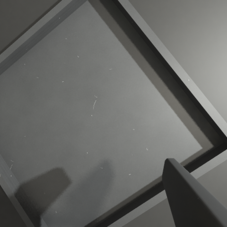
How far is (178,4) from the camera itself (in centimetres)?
17.1

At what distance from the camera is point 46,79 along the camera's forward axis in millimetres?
179

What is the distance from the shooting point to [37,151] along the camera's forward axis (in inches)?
7.11

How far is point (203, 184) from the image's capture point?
0.558 feet

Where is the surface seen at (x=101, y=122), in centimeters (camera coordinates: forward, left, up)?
(17.5, 1.1, -0.8)

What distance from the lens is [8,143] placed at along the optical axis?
0.183m

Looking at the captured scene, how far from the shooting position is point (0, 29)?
0.613 feet

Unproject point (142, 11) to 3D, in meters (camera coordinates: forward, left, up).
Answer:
(0.174, -0.025, 0.089)

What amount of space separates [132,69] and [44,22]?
0.085 metres

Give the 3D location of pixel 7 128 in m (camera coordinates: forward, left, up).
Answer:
(0.183, 0.103, -0.014)

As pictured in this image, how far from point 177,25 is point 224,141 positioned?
0.102 metres

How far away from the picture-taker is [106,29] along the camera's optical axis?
174 mm

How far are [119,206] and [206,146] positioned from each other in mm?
90

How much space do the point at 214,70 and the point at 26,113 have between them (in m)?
0.170

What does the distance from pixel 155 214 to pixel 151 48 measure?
0.142 meters

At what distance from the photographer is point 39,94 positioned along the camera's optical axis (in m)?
0.180

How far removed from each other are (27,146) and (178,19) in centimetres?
17.6

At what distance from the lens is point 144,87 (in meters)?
0.171
